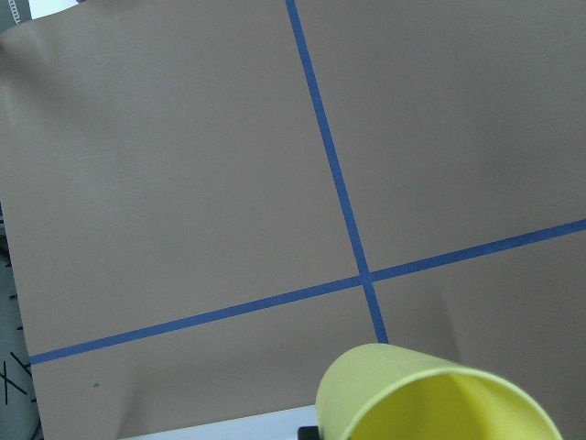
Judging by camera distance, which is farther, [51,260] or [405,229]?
[51,260]

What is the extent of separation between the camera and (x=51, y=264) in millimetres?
461

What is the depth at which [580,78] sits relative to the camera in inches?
14.85

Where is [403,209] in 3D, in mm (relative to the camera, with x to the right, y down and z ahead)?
(103, -12, 399)

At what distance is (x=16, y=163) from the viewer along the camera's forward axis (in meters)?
0.477

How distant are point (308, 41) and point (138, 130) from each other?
0.199 metres

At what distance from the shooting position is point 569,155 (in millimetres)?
375

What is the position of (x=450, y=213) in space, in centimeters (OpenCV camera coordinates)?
(14.4, -0.9, 39.1)

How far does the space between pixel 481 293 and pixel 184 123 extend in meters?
0.333

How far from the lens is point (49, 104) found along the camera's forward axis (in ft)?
1.555

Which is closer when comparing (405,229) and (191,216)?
(405,229)

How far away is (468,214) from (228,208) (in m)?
0.229

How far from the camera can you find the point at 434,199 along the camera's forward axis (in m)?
0.394

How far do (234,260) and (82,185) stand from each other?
0.622 feet

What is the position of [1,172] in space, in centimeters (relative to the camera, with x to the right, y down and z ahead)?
(-33.0, -5.6, 48.0)

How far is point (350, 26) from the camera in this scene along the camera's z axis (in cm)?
41.9

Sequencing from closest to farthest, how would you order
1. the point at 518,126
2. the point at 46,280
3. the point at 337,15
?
the point at 518,126 → the point at 337,15 → the point at 46,280

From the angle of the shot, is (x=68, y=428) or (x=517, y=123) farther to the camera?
(x=68, y=428)

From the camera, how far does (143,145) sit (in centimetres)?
45.1

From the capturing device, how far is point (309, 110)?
0.421 metres

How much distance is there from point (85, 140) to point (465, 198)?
15.59 inches

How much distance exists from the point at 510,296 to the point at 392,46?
0.841ft

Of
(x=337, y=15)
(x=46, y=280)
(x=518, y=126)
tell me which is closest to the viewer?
(x=518, y=126)
